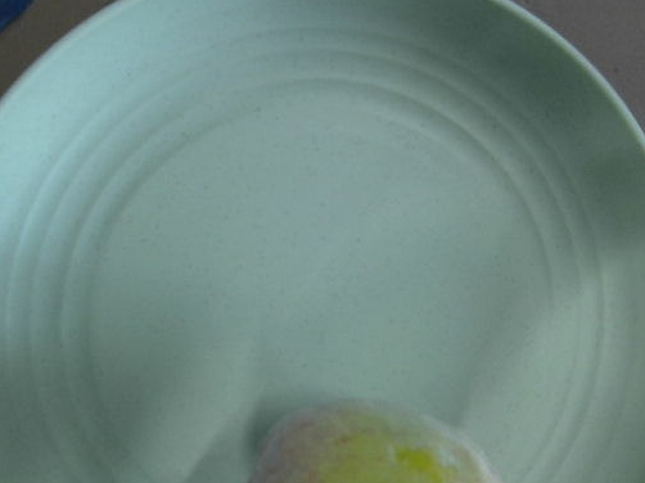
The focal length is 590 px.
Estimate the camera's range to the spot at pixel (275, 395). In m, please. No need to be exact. 0.20 m
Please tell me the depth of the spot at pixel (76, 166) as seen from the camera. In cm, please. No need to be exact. 18 cm
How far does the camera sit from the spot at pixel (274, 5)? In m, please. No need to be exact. 0.17 m
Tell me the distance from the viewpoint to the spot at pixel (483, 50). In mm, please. 182 mm
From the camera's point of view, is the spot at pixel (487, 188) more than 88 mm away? yep
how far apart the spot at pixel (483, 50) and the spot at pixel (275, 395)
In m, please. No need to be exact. 0.13 m
